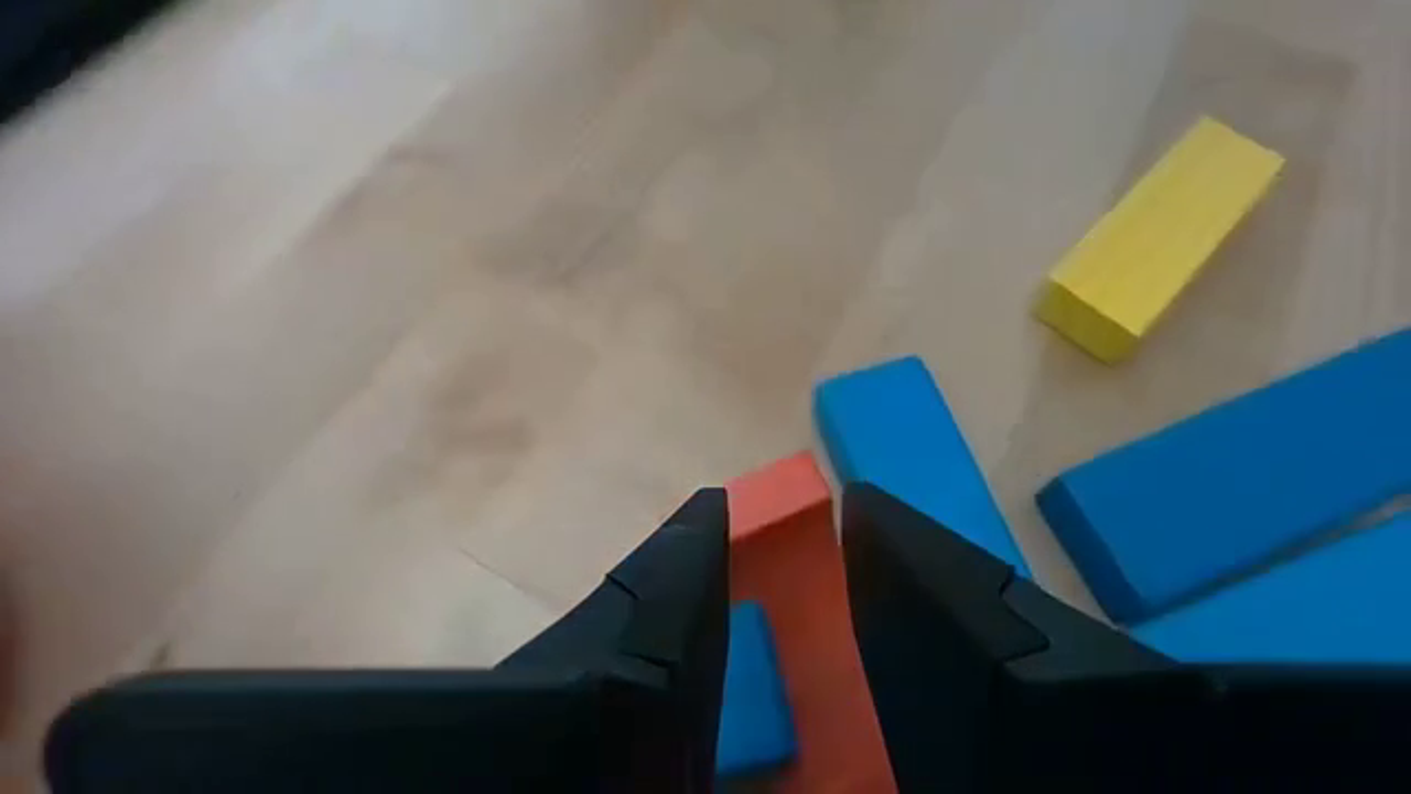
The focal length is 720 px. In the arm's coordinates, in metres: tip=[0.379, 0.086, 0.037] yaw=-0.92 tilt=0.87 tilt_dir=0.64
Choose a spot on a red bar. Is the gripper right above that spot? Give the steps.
Red bar: at (799, 605)
Where the gripper would land: (768, 564)
Offset right in the picture ~ 0.005 m
Offset up in the picture ~ -0.006 m
Picture right, in the arm's axes = (cos(yaw), sin(yaw)) = (cos(-0.92), sin(-0.92)) = (0.606, -0.796)
Picture up, in the arm's axes = (-sin(yaw), cos(yaw)) = (0.796, 0.606)
Move = offset right * picture right + offset up * picture up = 0.005 * (0.606, -0.796) + (-0.006) * (0.796, 0.606) = (-0.002, -0.008) m
Target = tip + move = (0.379, 0.086) + (-0.002, -0.008) = (0.377, 0.078) m
Distance to move = sqrt((-0.002)**2 + (-0.008)**2) = 0.008 m
Lined up (within 0.02 m)? 0.008 < 0.02, so yes
